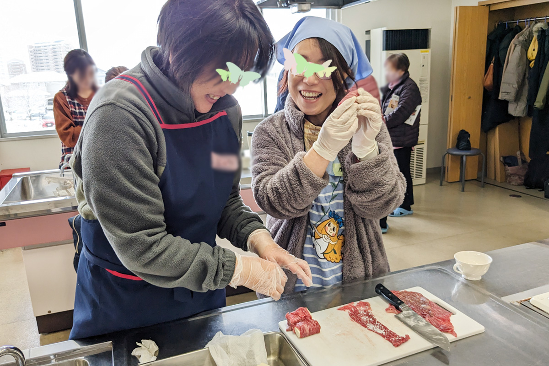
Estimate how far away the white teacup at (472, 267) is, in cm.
114.3
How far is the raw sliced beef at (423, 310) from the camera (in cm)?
98.2
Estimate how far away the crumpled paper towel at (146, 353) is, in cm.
84.7
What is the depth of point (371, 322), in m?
0.951
